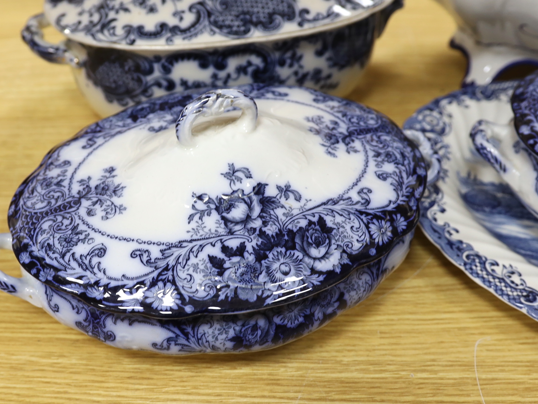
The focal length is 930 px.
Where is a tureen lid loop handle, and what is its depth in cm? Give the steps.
Position in the image: (216, 110)
Edges: (176, 122), (254, 101)
Size in pixels = sqrt((254 - 176)^2 + (122 - 101)^2) = 81 px
Real size ≈ 5.0 cm
Distance from the camera = focal length * real size / size in pixels = 930 * 5.0 / 81 = 57.4 cm
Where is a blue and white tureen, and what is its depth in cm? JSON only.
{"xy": [215, 219], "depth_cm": 55.1}
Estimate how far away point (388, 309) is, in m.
0.646
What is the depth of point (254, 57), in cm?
74.7
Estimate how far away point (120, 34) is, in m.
0.723
